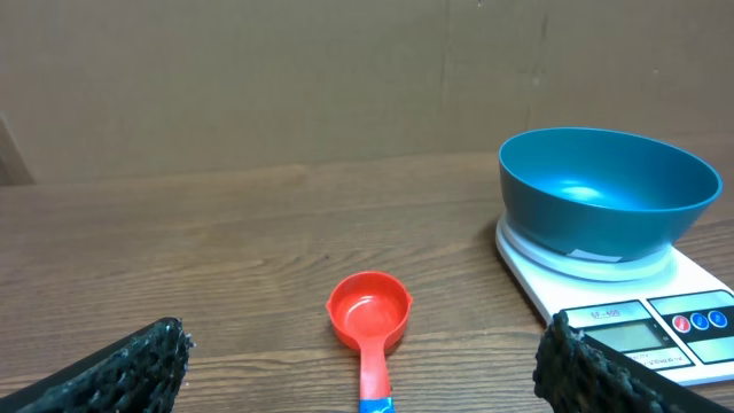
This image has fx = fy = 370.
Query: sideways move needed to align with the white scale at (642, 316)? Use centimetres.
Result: 20.8 cm to the right.
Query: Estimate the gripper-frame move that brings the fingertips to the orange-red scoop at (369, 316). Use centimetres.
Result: Shift 0.2 cm to the right, 14.8 cm down and 17.1 cm forward.
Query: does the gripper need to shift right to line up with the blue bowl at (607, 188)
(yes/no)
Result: Yes
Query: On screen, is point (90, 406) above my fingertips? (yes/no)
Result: No.
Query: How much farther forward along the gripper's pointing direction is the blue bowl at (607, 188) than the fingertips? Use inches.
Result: The blue bowl at (607, 188) is 11.2 in ahead.
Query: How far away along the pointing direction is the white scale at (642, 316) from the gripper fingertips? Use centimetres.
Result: Roughly 14.4 cm ahead of the tips.
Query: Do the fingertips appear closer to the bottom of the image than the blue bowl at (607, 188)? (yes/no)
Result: Yes.
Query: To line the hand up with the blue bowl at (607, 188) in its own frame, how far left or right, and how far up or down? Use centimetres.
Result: In gripper coordinates, pointing the fingers straight at the blue bowl at (607, 188) calls for a shift of 25.0 cm to the right and 8.0 cm down.
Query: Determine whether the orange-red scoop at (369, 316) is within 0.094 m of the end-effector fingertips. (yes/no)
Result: No
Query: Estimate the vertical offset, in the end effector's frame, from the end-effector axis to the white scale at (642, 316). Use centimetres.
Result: For the arm to point straight at the white scale at (642, 316), its up/down shift in the gripper's own frame is 12.5 cm down.
